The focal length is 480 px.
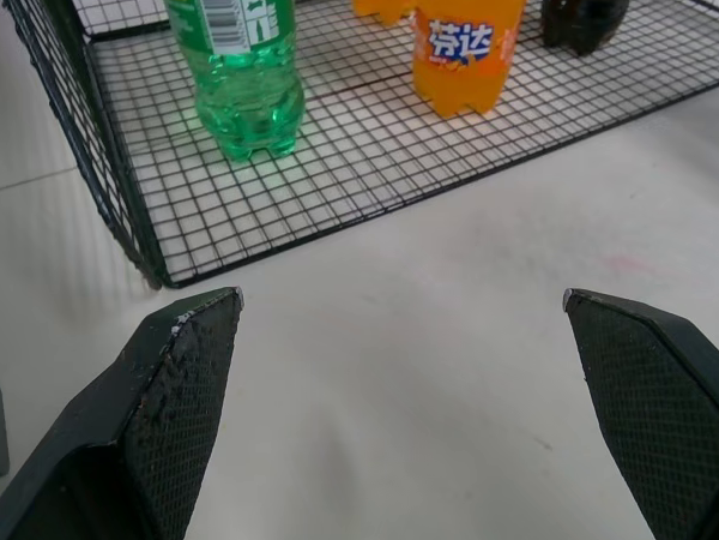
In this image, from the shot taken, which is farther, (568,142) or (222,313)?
(568,142)

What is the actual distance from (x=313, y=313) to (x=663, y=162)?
0.733 ft

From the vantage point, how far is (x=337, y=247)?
23.0 cm

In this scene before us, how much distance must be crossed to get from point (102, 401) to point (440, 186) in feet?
0.723

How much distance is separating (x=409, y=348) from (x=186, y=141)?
19.2cm

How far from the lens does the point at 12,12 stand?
0.132 m

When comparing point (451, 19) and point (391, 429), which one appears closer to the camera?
point (391, 429)

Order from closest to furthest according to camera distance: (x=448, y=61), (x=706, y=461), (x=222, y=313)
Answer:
(x=706, y=461)
(x=222, y=313)
(x=448, y=61)

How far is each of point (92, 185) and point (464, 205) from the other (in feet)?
0.564

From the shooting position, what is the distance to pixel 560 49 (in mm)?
350

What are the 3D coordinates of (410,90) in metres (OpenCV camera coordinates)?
(0.035, -0.121, 0.317)

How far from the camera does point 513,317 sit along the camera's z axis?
205 mm

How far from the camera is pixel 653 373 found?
72 mm

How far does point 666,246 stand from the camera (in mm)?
232

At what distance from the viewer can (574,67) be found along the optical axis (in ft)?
1.098

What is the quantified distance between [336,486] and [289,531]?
2.0cm

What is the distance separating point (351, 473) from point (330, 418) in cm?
2.1

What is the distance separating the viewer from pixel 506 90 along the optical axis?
31.8 cm

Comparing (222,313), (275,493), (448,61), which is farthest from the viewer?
(448,61)

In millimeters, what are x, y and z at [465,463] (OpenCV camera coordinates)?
(37, 68, 165)

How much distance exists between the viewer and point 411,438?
0.171 metres

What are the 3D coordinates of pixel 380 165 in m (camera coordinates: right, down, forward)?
(0.012, -0.060, 0.271)

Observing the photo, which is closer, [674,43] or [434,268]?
[434,268]
